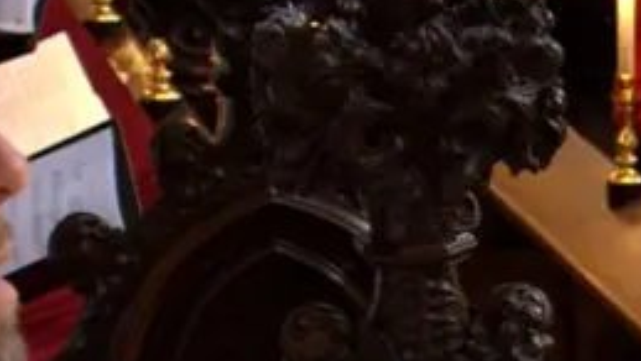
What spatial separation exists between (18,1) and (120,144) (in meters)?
0.47

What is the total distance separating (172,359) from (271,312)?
11cm

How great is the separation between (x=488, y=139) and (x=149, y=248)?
30.2 inches

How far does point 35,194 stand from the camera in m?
2.53

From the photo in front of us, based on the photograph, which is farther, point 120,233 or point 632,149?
point 632,149

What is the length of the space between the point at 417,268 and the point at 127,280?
693 millimetres

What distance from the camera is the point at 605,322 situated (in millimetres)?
3248

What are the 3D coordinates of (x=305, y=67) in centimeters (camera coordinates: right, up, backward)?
(-1, 7, -149)

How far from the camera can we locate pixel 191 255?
2.17 meters

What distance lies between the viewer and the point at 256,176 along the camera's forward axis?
2.16 meters

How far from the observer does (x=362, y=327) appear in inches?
60.9

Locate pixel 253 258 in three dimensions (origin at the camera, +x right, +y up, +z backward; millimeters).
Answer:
(-65, -76, -2180)

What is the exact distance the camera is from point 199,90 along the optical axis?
2596 millimetres

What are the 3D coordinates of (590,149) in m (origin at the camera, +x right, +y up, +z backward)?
(0.47, 0.05, -3.84)

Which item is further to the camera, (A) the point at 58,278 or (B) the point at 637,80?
(B) the point at 637,80

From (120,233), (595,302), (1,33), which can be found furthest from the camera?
(595,302)

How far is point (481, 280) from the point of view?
12.3 feet

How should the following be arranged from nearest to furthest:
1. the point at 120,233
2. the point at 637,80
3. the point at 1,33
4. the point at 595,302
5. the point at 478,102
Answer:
1. the point at 478,102
2. the point at 120,233
3. the point at 1,33
4. the point at 595,302
5. the point at 637,80

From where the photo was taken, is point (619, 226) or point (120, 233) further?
point (619, 226)

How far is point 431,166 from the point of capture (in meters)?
1.50

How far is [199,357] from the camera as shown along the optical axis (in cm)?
225

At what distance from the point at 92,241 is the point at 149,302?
0.08 m

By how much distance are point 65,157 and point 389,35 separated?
108 cm
